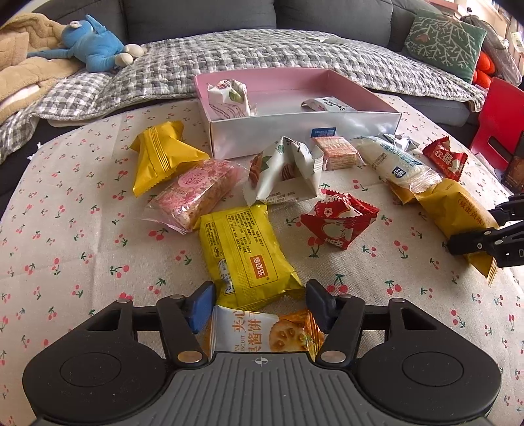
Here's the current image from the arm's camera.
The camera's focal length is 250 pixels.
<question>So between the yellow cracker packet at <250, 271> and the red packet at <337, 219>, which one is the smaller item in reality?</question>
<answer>red packet</answer>
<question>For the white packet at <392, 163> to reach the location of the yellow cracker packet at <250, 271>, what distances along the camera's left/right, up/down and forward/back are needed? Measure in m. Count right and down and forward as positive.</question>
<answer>-0.139, +0.092, -0.067</answer>
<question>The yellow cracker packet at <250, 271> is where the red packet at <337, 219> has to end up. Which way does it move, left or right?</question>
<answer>left</answer>
